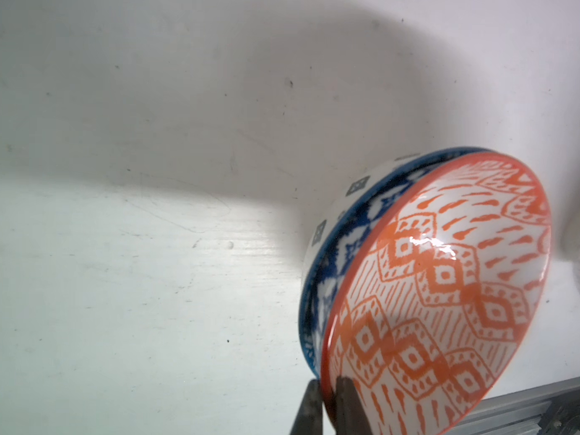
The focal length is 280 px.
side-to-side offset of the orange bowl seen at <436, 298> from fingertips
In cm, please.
Right: 5.6 cm
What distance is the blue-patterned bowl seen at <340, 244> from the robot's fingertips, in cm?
About 4.8 cm
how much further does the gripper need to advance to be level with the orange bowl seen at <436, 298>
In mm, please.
About 58 mm
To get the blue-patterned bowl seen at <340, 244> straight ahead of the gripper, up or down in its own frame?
Up
